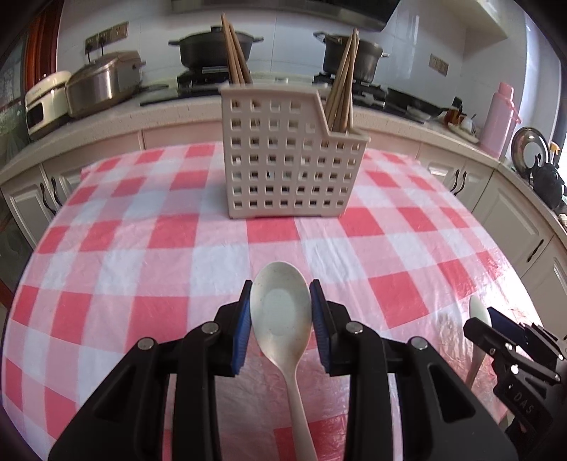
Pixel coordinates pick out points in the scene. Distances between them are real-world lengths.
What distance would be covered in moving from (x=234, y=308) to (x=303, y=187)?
0.540ft

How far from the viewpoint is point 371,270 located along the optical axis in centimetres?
21.1

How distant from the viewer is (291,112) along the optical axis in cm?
16.9

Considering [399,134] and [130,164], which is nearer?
[130,164]

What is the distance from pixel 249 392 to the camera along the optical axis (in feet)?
0.397

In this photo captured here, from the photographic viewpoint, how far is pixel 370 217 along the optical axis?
10.93 inches

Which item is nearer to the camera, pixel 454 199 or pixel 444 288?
pixel 444 288

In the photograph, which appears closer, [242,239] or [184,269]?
[184,269]

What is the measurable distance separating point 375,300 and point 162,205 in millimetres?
274

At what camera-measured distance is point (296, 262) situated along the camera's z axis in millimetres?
211

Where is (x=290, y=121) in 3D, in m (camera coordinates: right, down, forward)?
(0.007, -0.099, 0.175)

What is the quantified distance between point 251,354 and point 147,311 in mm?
97

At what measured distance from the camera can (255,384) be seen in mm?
126

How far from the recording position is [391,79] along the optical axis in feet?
2.765

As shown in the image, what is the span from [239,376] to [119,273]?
0.155 m

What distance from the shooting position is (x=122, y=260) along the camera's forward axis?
7.34 inches

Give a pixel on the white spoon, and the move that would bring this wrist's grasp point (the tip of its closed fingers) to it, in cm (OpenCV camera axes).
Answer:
(280, 316), offset (-0.1, 1.1, -1.6)

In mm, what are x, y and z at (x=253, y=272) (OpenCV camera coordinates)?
(-27, 35, 198)
